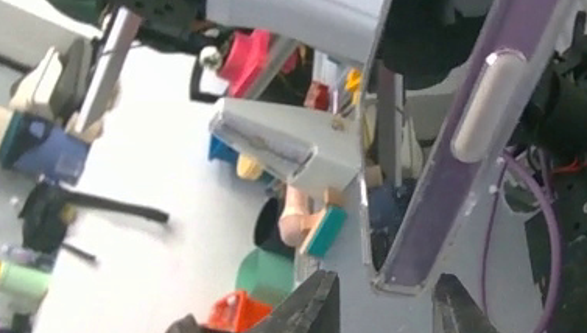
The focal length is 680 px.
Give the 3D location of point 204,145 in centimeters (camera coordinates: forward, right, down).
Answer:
(317.2, -38.5, -9.1)

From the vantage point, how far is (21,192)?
9.879 feet

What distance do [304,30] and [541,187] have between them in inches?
10.13

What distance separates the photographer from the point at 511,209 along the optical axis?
0.614 m

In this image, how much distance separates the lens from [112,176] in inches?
117.13

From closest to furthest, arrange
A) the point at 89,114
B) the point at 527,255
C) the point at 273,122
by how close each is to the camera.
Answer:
the point at 527,255 < the point at 273,122 < the point at 89,114

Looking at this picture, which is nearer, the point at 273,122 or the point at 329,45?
the point at 329,45

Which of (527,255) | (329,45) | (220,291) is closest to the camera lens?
(329,45)

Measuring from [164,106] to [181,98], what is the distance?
0.093 m

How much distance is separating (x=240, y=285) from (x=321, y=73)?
67.65 inches

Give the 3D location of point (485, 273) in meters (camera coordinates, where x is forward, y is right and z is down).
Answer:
(0.617, 0.181, 0.101)

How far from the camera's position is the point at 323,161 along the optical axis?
0.938 metres

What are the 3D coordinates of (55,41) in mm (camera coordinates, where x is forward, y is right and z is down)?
(3279, -1046, -557)

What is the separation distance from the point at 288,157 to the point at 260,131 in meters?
0.058

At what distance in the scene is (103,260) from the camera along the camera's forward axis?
2.812 m

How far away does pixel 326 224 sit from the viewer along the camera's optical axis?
930mm

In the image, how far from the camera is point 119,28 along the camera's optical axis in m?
0.957

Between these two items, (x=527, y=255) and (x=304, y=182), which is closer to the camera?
(x=527, y=255)

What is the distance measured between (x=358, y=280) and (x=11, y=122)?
2468 millimetres

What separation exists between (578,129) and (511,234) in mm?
122

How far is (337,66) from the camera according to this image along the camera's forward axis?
1.150 m

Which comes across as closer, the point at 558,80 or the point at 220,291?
the point at 558,80

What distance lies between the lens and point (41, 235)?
2.799 metres
